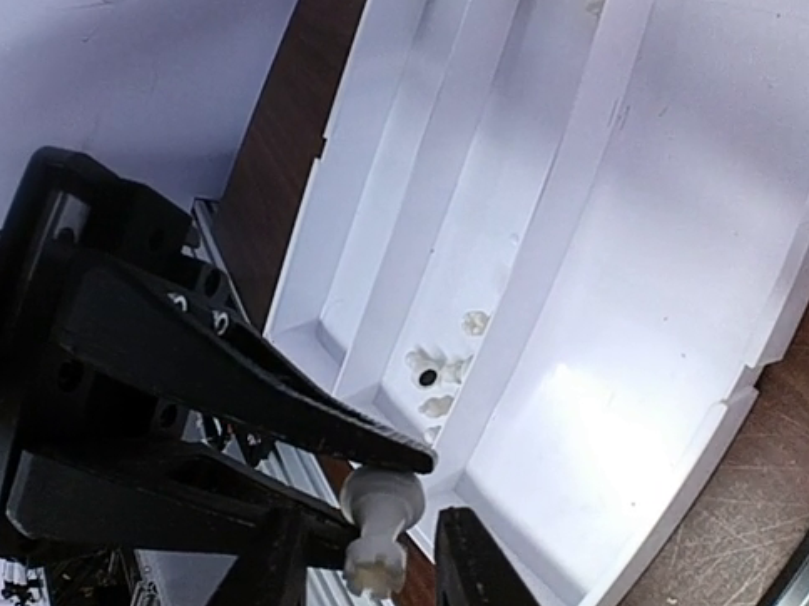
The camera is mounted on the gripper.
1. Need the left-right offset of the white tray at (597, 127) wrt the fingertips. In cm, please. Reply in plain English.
The lateral shift required before the jaws line up with the white tray at (597, 127) is 9 centimeters to the right.
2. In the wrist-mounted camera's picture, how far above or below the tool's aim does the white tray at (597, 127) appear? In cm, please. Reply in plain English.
According to the wrist camera, the white tray at (597, 127) sits relative to the claw's center line at 4 centimeters up.
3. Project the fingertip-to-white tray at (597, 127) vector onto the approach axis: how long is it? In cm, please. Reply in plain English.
To be level with the white tray at (597, 127), the gripper must still advance 15 centimeters.
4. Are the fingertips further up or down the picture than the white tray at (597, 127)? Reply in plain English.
In the picture, the fingertips appear further down.
